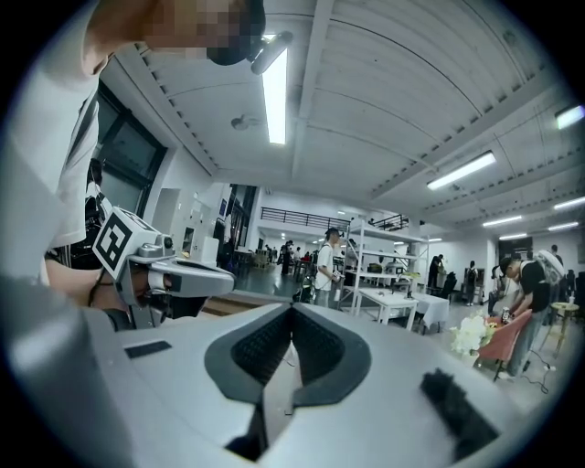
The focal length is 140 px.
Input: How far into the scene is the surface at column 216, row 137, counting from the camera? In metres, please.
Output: 1.887 m
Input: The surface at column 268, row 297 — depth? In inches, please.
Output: 109.1 in
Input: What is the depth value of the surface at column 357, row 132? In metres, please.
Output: 1.573 m
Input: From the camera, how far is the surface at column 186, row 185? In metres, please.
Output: 2.087 m
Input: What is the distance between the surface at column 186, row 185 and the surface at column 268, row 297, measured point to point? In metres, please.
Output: 2.773 m
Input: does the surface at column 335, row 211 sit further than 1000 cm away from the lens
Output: no
